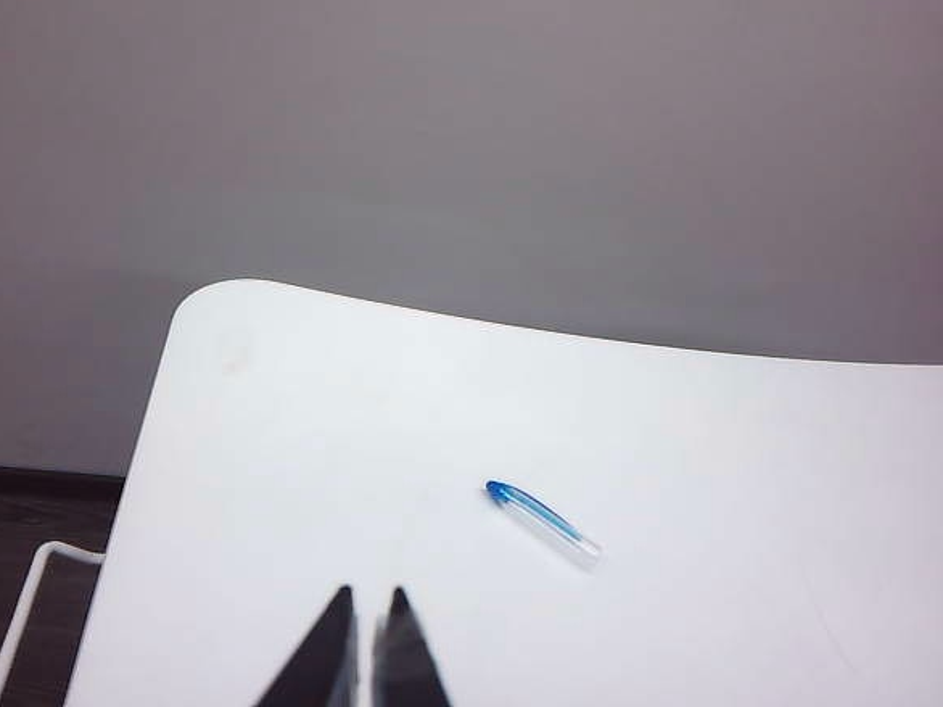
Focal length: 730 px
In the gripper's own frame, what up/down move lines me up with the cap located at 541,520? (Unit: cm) down by 18.6
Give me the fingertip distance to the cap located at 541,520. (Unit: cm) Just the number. 28.6
